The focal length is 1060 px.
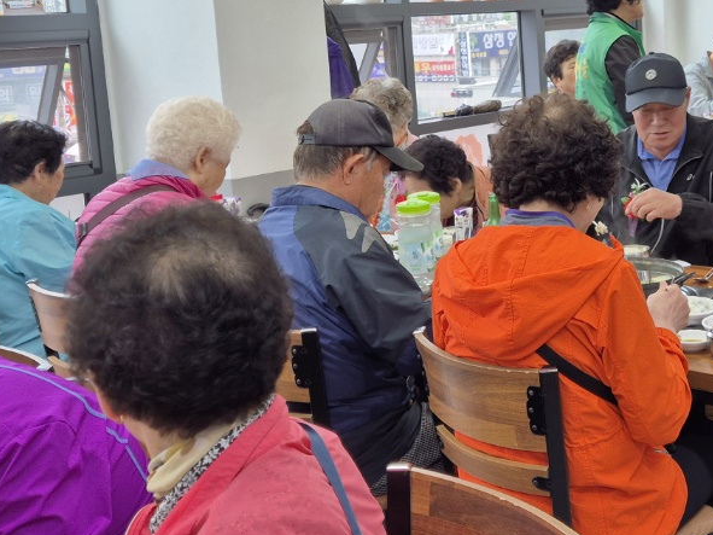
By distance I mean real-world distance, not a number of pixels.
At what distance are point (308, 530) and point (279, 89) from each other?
3642 mm

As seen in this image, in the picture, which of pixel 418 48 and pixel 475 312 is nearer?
pixel 475 312

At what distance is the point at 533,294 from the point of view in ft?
5.88

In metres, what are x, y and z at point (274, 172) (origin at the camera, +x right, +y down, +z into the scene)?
(-0.33, -0.40, 4.51)

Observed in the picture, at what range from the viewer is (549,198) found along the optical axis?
76.3 inches

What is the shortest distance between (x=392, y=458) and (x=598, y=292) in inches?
32.0

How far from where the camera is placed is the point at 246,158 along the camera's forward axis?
14.6ft

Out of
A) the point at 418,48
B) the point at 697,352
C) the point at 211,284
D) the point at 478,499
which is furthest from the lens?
the point at 418,48

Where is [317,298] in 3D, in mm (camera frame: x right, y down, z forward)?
(-73, 62, 2258)

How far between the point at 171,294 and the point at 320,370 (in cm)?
119

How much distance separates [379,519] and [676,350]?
94 cm

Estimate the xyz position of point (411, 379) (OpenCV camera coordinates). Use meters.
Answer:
(0.13, 0.25, 2.41)

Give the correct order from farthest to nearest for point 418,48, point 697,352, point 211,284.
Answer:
point 418,48, point 697,352, point 211,284

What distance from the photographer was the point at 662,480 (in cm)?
194

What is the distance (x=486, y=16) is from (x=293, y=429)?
17.9 ft

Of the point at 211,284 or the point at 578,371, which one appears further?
the point at 578,371

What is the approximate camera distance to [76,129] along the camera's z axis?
480cm

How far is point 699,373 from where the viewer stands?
1.99 m

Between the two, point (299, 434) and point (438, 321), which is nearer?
point (299, 434)

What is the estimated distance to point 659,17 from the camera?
721cm

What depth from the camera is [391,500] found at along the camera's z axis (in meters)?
1.54

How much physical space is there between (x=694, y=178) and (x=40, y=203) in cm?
187

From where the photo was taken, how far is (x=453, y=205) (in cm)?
331
